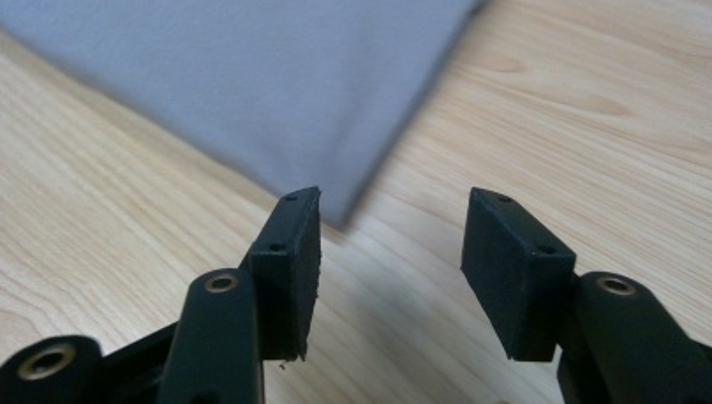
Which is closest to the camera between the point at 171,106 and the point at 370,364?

The point at 370,364.

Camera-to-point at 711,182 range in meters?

Around 0.152 metres.

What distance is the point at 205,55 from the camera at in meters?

Around 0.190 metres.

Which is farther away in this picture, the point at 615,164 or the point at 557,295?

The point at 615,164.

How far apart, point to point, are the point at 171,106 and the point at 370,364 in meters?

Around 0.144 metres.

